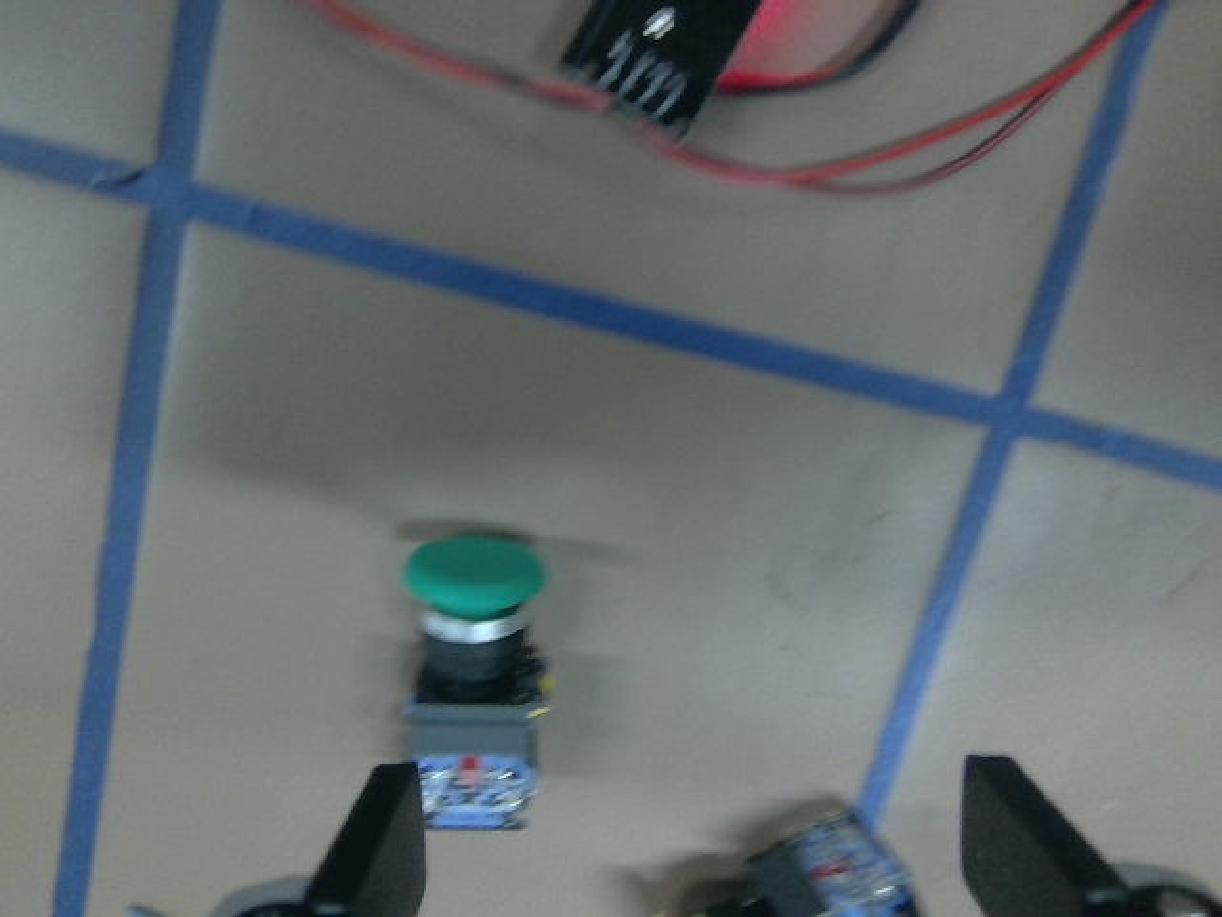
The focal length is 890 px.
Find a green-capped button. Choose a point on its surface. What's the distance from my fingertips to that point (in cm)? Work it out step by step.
Where the fingertips would meet: at (684, 779), depth ~ 16.0 cm
Green-capped button: at (472, 577), depth ~ 23.1 cm
Ahead = object depth - fingertip depth = 23.1 - 16.0 = 7.1 cm
Right of the fingertips ~ -5.0 cm
Down from the fingertips ~ -2.7 cm
Straight-line distance = sqrt(ahead**2 + right**2 + down**2) = sqrt(7.1**2 + (-5.0)**2 + (-2.7)**2) = 9.1 cm
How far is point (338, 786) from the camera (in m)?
0.274
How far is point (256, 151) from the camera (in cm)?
23.0
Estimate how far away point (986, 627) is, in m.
0.281
